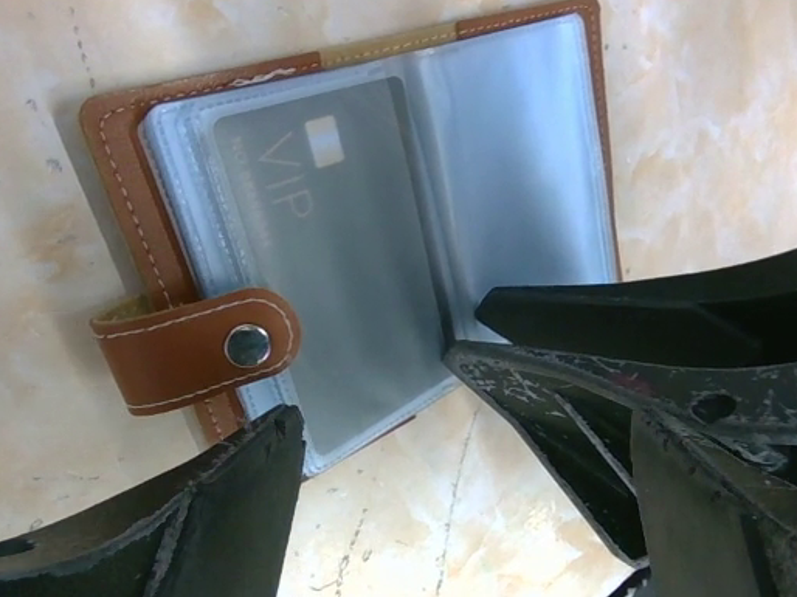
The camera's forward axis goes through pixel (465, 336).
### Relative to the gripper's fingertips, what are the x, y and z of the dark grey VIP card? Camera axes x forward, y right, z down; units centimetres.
(0.8, -3.5, -6.1)

